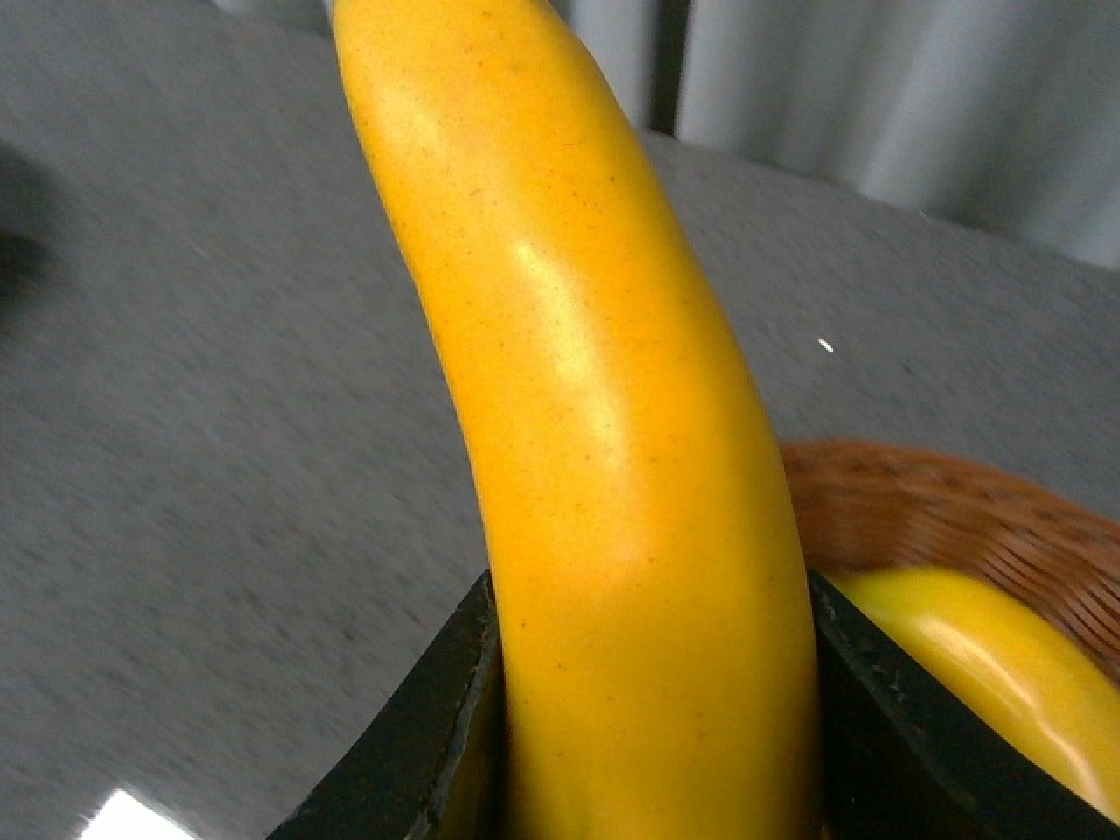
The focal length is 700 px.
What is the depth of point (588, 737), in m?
0.071
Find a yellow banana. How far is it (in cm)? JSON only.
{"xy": [594, 457], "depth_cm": 7.4}
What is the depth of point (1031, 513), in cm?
21.4
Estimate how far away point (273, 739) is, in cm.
24.8
